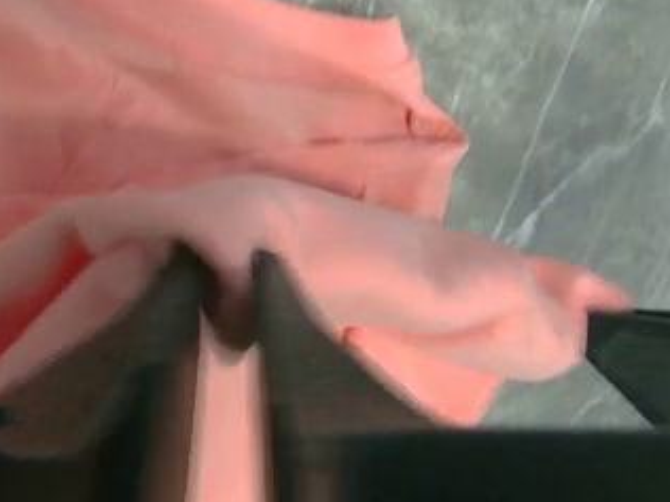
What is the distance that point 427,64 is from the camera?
1.118 ft

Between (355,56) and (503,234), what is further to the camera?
(503,234)

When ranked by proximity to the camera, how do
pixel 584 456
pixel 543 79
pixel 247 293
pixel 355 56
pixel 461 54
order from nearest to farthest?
pixel 584 456
pixel 247 293
pixel 355 56
pixel 461 54
pixel 543 79

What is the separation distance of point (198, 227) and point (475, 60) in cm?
25.4

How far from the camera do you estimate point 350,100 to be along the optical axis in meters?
0.301

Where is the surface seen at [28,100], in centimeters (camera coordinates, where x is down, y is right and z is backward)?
(-3.9, -8.0, -20.8)

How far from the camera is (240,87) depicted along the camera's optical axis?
0.262 meters

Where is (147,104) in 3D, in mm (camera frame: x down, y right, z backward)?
(-43, -55, -237)

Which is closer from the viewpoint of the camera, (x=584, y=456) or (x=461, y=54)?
(x=584, y=456)

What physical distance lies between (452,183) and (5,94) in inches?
8.79

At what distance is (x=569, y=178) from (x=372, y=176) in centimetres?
18.7

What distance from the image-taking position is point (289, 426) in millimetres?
74

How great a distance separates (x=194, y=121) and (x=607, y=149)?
0.998 feet

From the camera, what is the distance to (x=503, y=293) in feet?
0.728

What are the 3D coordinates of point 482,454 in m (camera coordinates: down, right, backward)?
(0.008, 0.006, -0.034)

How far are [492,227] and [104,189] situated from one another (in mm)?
234

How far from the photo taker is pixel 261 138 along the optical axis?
0.893 feet

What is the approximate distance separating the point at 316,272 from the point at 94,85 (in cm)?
9.8

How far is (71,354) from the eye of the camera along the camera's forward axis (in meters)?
0.094

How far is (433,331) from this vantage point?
21.3cm

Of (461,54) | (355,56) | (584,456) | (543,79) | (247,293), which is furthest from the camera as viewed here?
(543,79)

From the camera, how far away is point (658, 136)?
0.527 m
